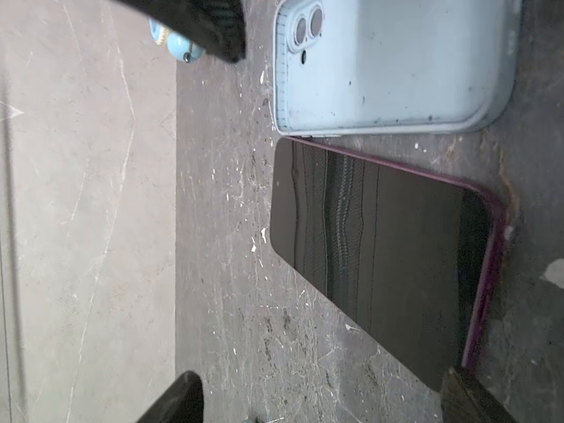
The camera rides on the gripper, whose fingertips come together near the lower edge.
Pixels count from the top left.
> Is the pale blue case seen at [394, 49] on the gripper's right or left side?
right
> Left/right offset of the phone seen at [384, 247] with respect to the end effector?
right: 28 millimeters
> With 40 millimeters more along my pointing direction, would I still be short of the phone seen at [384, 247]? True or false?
true
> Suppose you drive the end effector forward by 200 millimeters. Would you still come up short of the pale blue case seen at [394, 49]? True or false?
false
